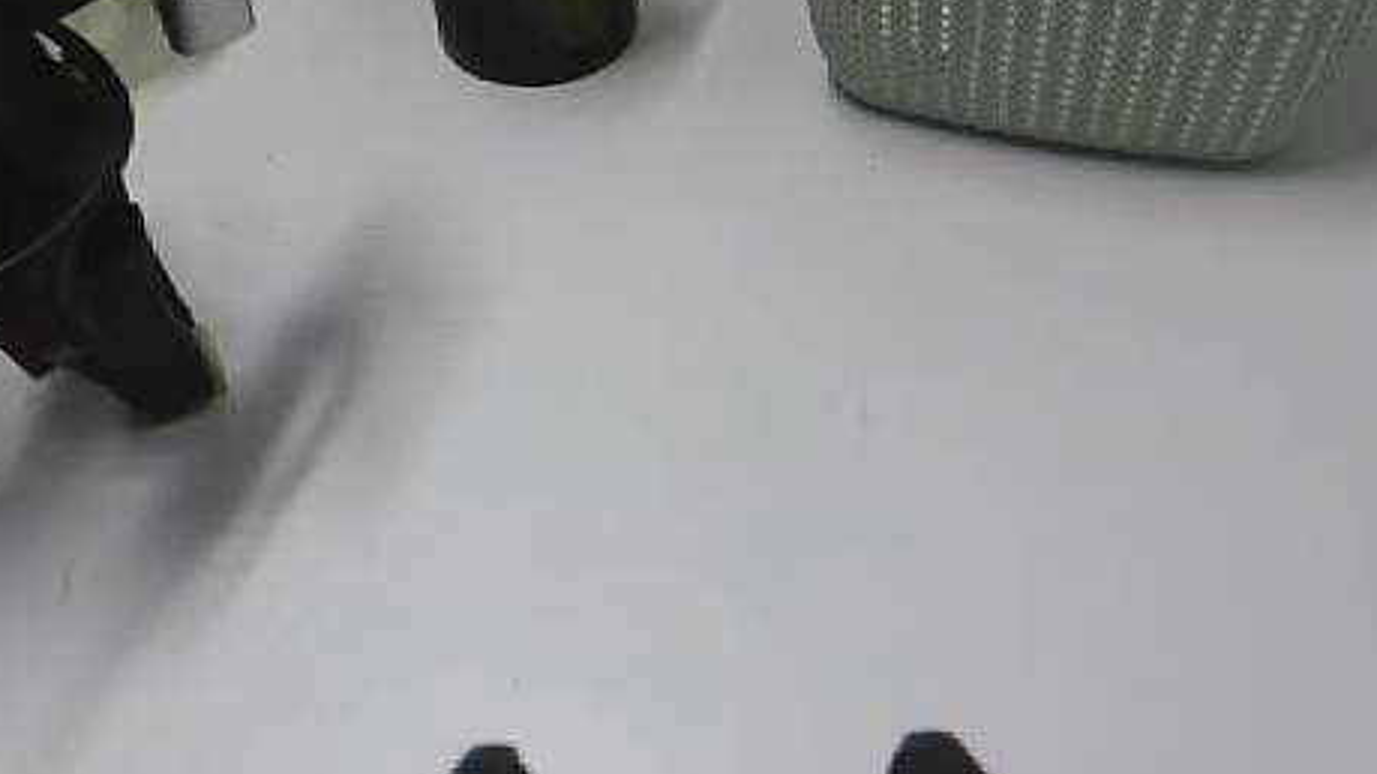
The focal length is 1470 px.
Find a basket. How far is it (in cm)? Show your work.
Pixel: (1117, 7)
Edge pixels: (814, 25), (1369, 25)
Size in the image = 1369 - 814 = 555 px
True size: about 17.4 cm
Depth = focal length * true size / size in the image = 1470 * 17.4 / 555 = 46.1 cm
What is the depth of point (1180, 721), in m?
0.367
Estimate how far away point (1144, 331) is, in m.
0.450
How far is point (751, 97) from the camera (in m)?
0.526
